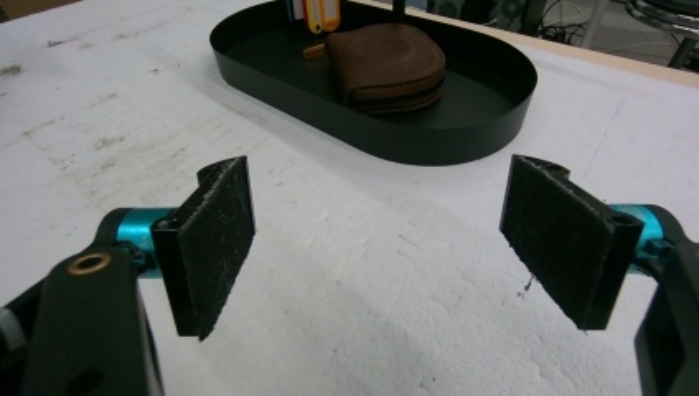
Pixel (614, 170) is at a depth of 22.1 cm.
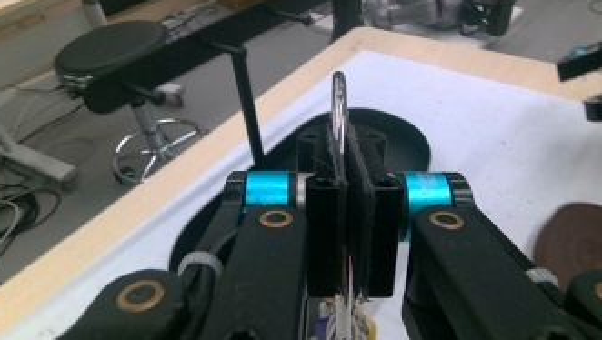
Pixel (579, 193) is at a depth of 37.3 cm.
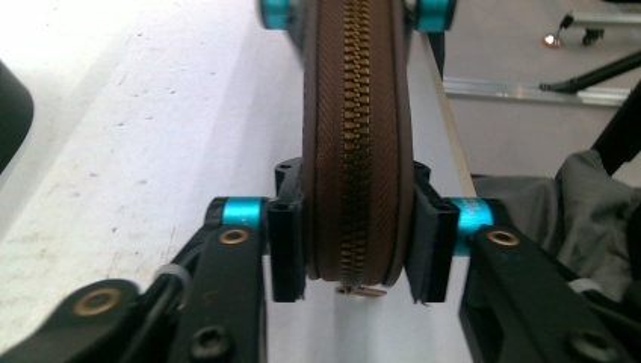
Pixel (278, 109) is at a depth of 23.2 cm.
